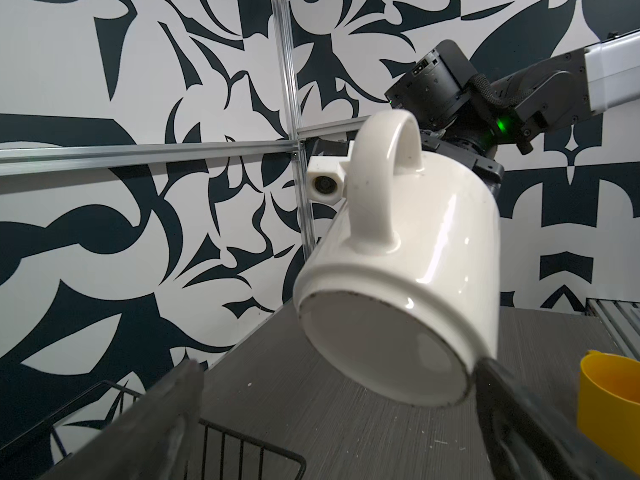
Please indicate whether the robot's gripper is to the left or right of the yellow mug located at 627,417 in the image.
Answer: left
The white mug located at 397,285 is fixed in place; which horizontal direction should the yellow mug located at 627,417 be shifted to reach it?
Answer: left
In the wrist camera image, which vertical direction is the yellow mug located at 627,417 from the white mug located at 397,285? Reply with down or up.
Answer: down
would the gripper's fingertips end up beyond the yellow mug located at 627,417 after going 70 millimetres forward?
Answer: No
